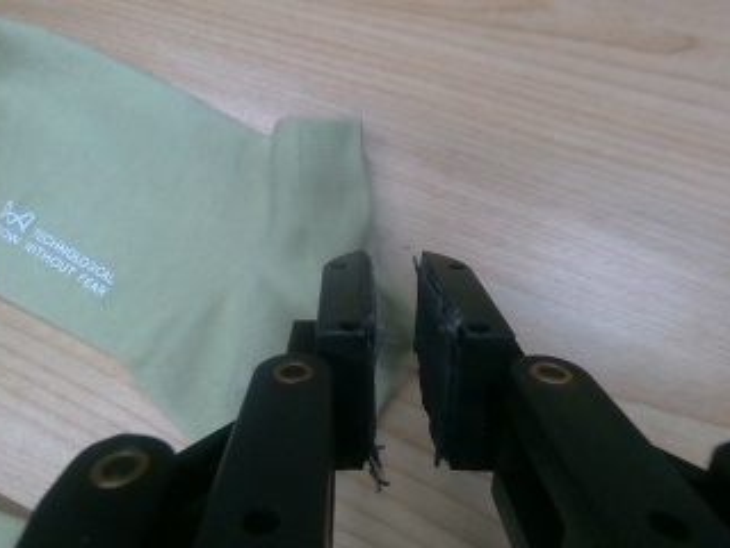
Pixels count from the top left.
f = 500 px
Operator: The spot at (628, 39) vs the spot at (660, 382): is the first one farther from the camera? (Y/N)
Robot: Y
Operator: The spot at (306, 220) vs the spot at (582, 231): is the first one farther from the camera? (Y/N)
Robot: N
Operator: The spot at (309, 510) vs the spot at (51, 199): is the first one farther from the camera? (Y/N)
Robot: N
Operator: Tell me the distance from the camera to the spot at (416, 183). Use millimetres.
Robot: 145 mm
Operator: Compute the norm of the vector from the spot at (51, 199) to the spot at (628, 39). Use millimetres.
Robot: 184 mm
